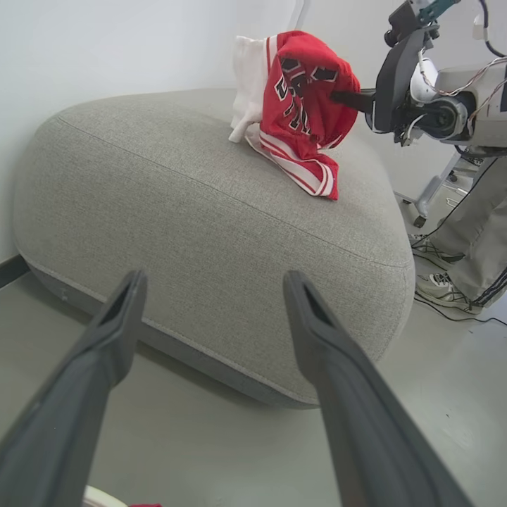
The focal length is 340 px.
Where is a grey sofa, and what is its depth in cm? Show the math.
Position in the image: (200, 205)
Opposite edges: (34, 134), (406, 320)
Span in the image = √((406 − 34)² + (320 − 134)²) = 416 px
Actual span ≈ 54.7 cm
Depth = focal length × actual span ÷ span in the image = 340 × 54.7 ÷ 416 = 44.7 cm
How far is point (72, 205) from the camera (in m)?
0.440
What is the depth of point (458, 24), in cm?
133.1
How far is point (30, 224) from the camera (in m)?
0.478
